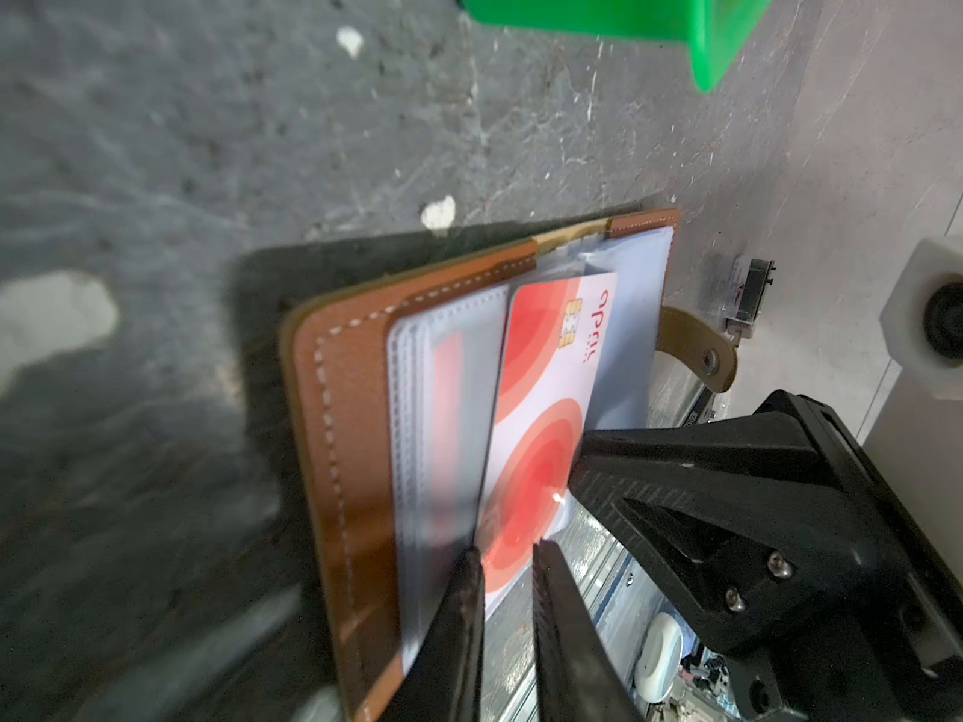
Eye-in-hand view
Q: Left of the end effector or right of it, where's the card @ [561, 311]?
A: right
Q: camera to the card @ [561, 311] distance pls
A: roughly 9.7 cm
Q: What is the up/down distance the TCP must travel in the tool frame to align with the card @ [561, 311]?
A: 5.0 cm up
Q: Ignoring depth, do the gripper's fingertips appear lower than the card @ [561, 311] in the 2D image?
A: yes
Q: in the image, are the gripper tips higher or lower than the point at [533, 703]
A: higher
